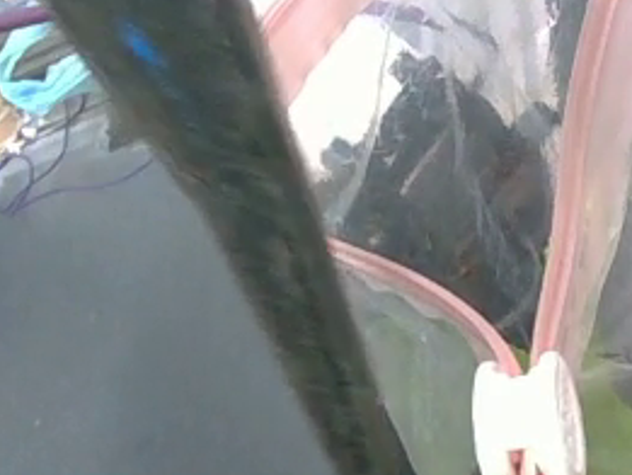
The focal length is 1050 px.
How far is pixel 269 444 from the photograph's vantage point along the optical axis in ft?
1.873

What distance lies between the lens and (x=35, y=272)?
0.794 m

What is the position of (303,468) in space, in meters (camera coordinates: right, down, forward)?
(-0.005, 0.120, 0.548)

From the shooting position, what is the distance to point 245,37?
0.088m

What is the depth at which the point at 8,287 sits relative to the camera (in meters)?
0.801

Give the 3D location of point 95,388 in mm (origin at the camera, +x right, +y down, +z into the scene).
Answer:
(-130, 94, 679)

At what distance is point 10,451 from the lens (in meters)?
0.690

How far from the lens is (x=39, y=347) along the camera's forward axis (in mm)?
736

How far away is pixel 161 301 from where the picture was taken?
0.694 m

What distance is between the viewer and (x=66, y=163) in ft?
2.802

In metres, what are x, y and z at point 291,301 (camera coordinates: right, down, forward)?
(-0.002, 0.006, 0.093)

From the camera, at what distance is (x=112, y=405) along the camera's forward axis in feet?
2.176
